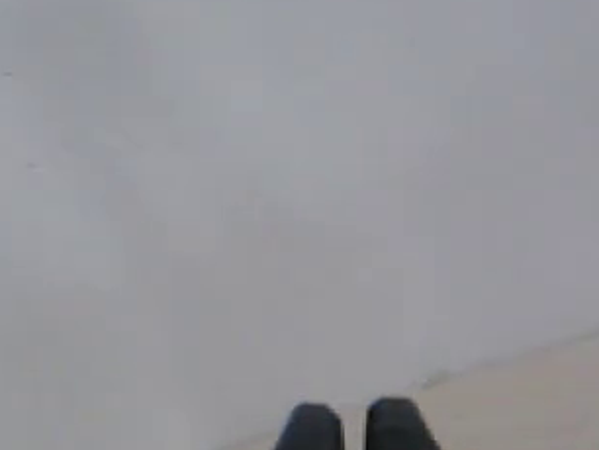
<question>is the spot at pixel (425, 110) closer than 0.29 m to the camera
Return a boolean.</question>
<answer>False</answer>
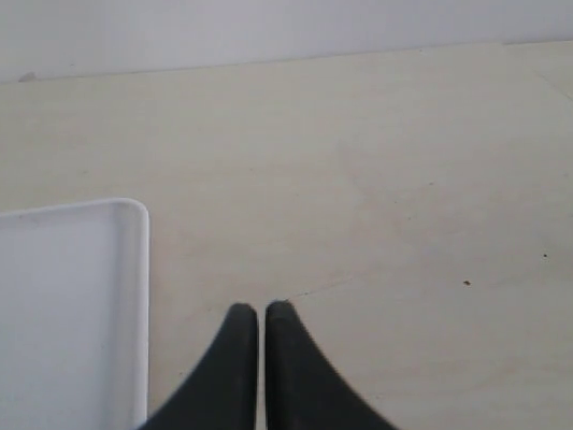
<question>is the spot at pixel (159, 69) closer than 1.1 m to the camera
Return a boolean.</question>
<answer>True</answer>
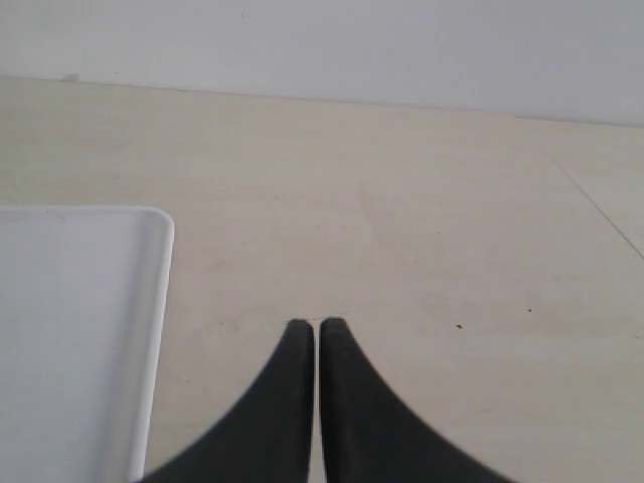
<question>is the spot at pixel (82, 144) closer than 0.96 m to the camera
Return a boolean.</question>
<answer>True</answer>
